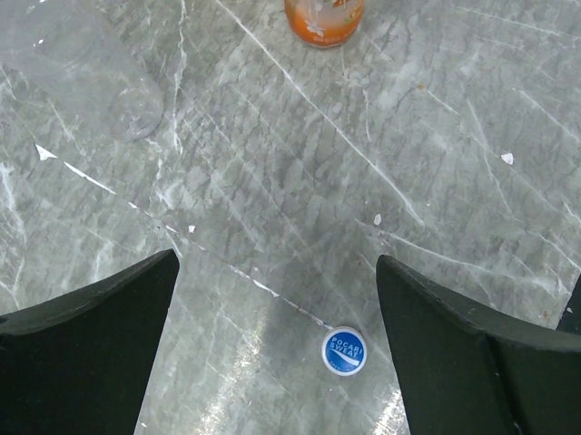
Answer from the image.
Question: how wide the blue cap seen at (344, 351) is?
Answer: The real-world width of the blue cap seen at (344, 351) is close to 1.1 inches.

